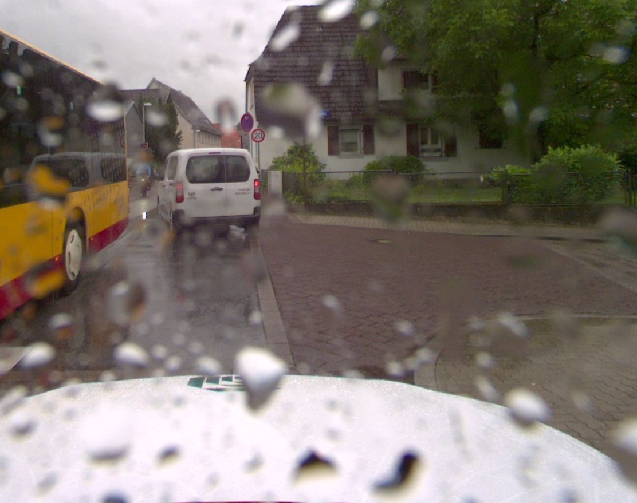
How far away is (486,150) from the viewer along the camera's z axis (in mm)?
25897

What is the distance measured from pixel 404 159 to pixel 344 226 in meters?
10.4

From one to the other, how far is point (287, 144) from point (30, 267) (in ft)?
65.7

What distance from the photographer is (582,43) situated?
18735 mm

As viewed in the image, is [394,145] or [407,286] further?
[394,145]

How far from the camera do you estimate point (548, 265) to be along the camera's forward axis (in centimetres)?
942

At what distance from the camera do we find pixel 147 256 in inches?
344

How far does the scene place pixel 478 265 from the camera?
895 centimetres

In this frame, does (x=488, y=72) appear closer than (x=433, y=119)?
Yes

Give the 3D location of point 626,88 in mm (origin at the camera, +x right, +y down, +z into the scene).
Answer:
(10233, -5568, 20214)

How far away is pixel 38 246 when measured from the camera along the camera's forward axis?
16.7 feet

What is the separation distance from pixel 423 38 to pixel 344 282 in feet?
47.8

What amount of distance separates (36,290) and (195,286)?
17.3 ft

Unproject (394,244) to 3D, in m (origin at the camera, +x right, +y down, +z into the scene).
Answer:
(1.31, -0.17, 10.76)

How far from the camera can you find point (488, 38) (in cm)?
1711

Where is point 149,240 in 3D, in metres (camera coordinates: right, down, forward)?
(-3.26, -0.19, 10.33)

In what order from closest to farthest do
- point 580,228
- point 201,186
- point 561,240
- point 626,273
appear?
point 626,273, point 201,186, point 561,240, point 580,228

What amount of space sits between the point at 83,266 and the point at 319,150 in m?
18.8

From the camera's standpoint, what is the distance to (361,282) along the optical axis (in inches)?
294

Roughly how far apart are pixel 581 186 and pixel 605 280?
22.7ft

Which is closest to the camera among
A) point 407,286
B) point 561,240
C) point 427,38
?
point 407,286

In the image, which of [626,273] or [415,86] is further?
[415,86]

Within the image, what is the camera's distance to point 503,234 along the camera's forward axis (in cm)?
1312
